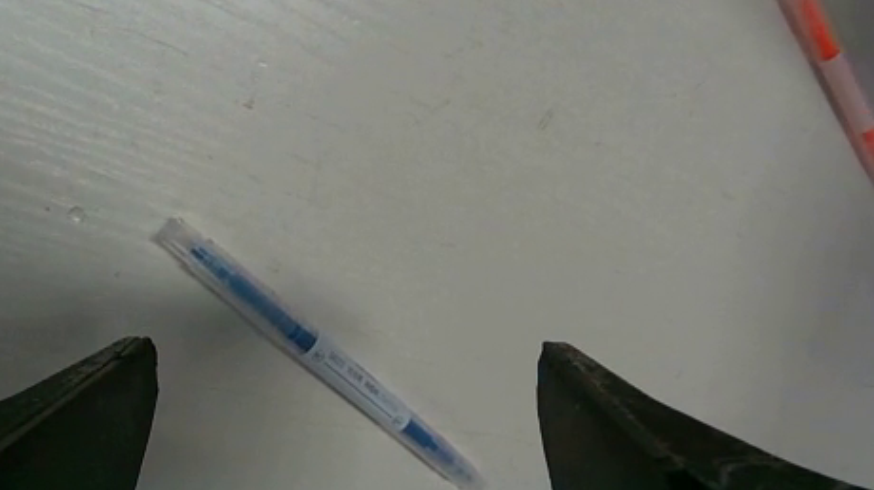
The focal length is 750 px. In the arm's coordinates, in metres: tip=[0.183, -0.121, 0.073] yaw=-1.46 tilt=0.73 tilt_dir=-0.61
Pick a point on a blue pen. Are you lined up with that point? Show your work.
Blue pen: at (196, 251)
Going straight down, the gripper lands at: (231, 263)
Error right in the image ≈ -0.009 m
Error up in the image ≈ 0.005 m
Image right, in the arm's axes = (cos(yaw), sin(yaw)) = (cos(-1.46), sin(-1.46)) = (0.111, -0.994)
Image up, in the arm's axes = (-sin(yaw), cos(yaw)) = (0.994, 0.111)
Move = error right × image right + error up × image up = -0.009 × (0.111, -0.994) + 0.005 × (0.994, 0.111) = (0.004, 0.010) m
Goal = tip + move = (0.183, -0.121) + (0.004, 0.010) = (0.187, -0.111) m
Distance to move = √(0.004² + 0.010²) = 0.011 m
Lined up (within 0.02 m)? 0.011 < 0.02, so yes
